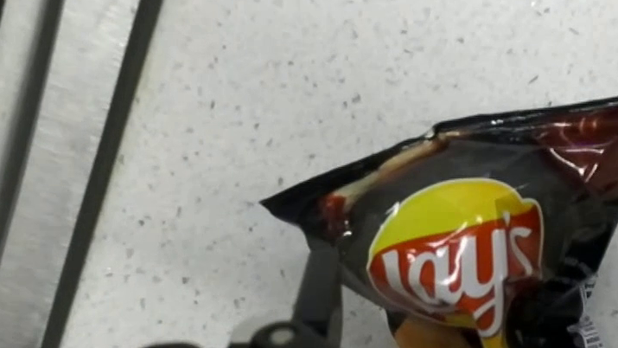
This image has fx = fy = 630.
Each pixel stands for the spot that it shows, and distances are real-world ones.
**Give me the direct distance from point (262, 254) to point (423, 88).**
Around 8.8 centimeters, point to point.

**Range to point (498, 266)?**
Close to 16.9 centimeters.

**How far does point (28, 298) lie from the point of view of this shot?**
Looks like 25.3 centimeters.

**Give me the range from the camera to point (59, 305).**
Somewhere near 25.6 centimeters.

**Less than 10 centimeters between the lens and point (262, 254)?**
Nope.

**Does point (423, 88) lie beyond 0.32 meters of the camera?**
Nope.

